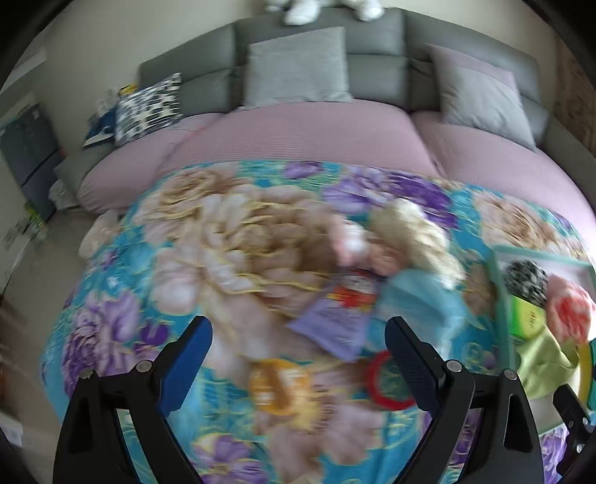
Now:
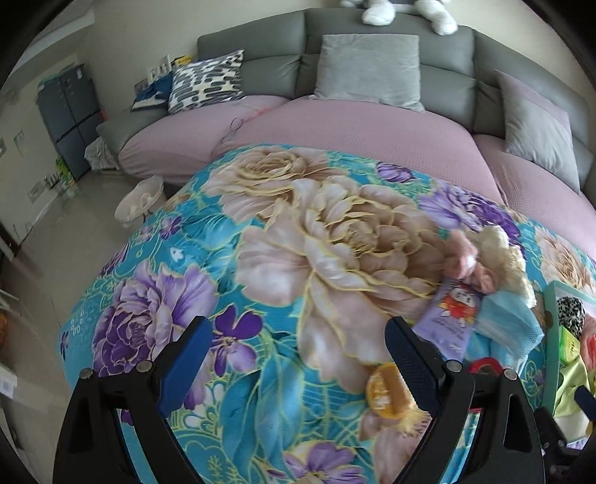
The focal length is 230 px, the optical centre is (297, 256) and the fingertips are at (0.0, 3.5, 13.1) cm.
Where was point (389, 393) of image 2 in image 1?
[273, 389]
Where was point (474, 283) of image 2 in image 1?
[373, 267]
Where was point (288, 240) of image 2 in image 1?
[190, 255]
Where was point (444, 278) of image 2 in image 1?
[338, 267]
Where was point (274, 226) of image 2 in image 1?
[181, 245]
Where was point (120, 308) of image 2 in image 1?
[77, 334]
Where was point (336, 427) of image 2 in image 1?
[231, 421]
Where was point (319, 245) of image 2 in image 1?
[215, 255]
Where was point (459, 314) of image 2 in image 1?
[352, 303]
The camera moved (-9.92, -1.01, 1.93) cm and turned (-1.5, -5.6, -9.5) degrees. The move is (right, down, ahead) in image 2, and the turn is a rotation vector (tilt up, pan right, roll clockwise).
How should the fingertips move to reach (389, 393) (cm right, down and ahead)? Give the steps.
In image 1: (273, 389)
Lens distortion: too large to triangulate
Depth ≈ 15.4 cm
Right of the camera ≈ 7.7 cm
Down from the camera ≈ 11.4 cm
Offset = (right, down, depth) − fingertips = (7.7, 11.4, 15.4) − (0.0, 3.5, 13.1) = (7.7, 7.9, 2.3) cm
Is that point where the fingertips would close? no
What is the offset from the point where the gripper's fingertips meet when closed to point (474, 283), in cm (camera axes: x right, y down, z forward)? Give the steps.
In image 1: (373, 267)
Lens distortion: too large to triangulate
Depth ≈ 19.0 cm
Right of the camera ≈ 19.0 cm
Down from the camera ≈ 2.8 cm
Offset = (right, down, depth) − fingertips = (19.0, 2.8, 19.0) − (0.0, 3.5, 13.1) = (19.0, -0.7, 5.9) cm
Is that point where the fingertips would close? no
